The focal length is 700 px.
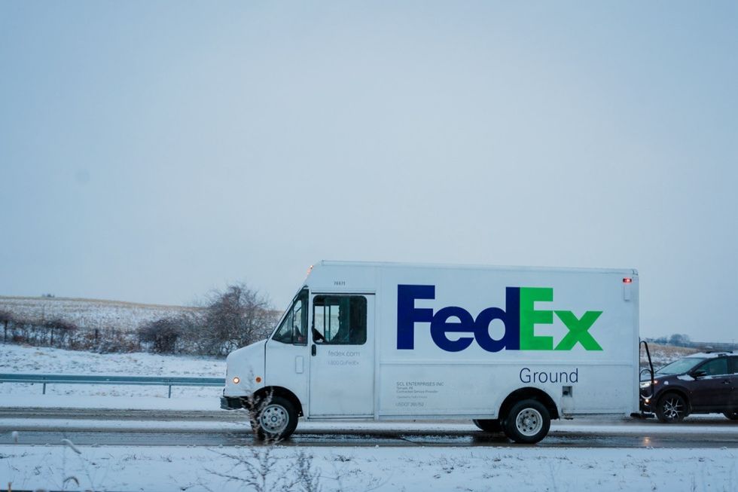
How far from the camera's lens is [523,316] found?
12.7m

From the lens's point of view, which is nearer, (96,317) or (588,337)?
(588,337)

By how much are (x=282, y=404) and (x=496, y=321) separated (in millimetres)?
4056

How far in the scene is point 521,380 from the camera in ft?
41.1

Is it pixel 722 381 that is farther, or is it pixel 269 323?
pixel 269 323

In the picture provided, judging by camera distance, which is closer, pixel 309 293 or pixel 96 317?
pixel 309 293

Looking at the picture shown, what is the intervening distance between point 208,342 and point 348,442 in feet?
77.2

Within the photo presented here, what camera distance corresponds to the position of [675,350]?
52531 mm

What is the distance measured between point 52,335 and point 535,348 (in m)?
28.9

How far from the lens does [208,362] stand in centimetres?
3159

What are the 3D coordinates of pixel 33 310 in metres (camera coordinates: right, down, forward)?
(-25.43, 4.85, 53.31)

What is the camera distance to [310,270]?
12406 mm

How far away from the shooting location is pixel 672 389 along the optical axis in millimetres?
17188

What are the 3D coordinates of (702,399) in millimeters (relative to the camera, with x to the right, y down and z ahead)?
(8130, 3748, 17156)

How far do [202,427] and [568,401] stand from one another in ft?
23.5

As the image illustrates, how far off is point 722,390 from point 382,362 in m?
9.83

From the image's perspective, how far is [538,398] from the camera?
12.7 m

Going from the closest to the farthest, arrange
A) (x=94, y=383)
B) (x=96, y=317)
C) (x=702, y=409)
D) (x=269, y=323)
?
(x=702, y=409) < (x=94, y=383) < (x=269, y=323) < (x=96, y=317)

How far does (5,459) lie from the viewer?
9.34 metres

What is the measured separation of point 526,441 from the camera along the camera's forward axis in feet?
41.0

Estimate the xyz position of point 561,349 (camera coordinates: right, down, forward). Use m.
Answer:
(3.48, 1.86, 12.70)

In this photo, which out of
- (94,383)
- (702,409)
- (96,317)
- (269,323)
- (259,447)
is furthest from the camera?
(96,317)

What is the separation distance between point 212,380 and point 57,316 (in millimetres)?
31493
